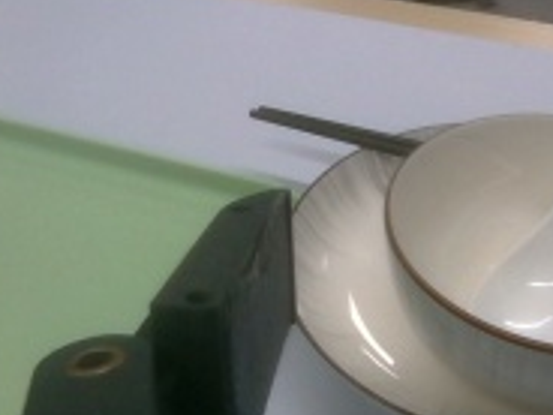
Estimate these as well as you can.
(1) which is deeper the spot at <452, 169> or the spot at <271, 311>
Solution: The spot at <452, 169>.
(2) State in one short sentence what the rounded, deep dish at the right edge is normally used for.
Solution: It is normally used for holding and serving food such as soup or rice.
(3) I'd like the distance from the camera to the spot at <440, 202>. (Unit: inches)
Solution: 9.1 inches.
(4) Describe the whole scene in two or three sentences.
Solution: A pale bowl with a brown rim sits on a matching plate at the right, with a dark, thin stick like a chopstick poking out from behind the bowl. A light green tray-like surface is on the left, and everything rests on a pale bluish-grey surface. Part of a dark gripper shows in the lower left.
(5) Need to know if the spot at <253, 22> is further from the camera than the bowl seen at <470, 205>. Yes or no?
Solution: Yes.
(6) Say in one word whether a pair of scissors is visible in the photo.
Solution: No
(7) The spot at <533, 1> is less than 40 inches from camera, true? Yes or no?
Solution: No.
